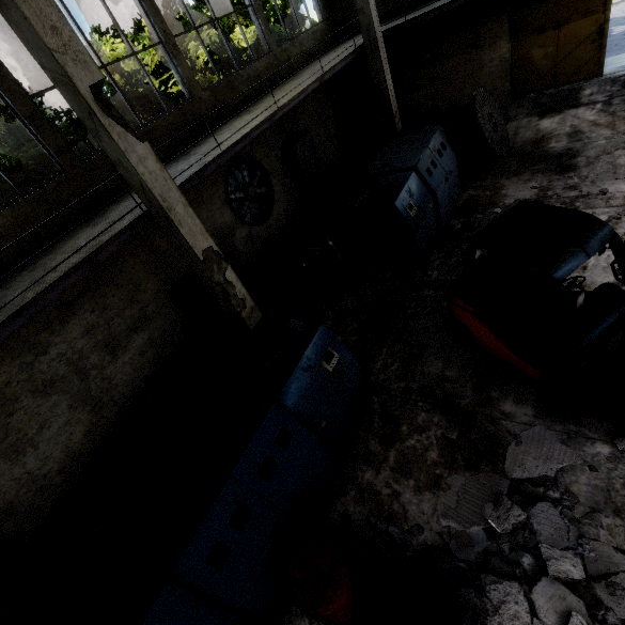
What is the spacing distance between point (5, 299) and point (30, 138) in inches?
761

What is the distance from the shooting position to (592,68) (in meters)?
11.9

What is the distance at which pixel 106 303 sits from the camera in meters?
7.77

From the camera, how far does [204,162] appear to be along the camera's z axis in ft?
22.5

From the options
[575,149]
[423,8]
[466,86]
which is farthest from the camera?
[466,86]

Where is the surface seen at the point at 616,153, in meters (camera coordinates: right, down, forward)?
(7.60, -3.98, 8.62)

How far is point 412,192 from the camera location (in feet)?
26.3

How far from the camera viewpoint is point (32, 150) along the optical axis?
18283 mm

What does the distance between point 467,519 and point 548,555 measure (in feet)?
2.90

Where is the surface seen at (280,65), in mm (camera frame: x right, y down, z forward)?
(-1120, -8541, 11717)

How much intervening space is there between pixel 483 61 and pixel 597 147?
6432mm

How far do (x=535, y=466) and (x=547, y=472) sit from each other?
0.14 m

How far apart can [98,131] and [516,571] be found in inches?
304

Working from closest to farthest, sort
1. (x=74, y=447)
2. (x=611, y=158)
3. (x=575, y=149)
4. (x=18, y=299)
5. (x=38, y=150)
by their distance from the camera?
(x=18, y=299)
(x=74, y=447)
(x=611, y=158)
(x=575, y=149)
(x=38, y=150)

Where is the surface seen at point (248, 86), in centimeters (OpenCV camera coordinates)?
(-203, -712, 1064)

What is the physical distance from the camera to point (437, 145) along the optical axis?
357 inches

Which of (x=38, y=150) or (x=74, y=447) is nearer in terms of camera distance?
(x=74, y=447)

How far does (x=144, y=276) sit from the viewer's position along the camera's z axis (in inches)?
332

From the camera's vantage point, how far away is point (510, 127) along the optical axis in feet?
38.8

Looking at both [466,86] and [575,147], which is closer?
[575,147]

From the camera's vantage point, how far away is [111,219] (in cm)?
639

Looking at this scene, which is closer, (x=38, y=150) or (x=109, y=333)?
(x=109, y=333)

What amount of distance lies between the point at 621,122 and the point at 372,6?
798 cm
